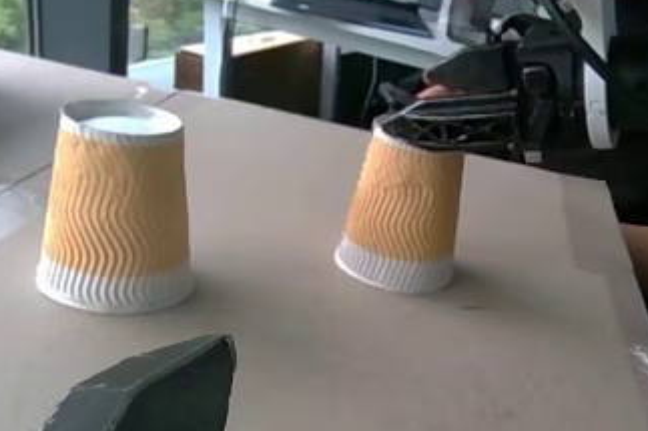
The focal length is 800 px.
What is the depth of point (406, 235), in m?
0.430
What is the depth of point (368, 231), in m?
0.431
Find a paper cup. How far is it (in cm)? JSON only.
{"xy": [113, 253], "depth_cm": 35.6}
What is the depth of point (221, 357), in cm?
10.0
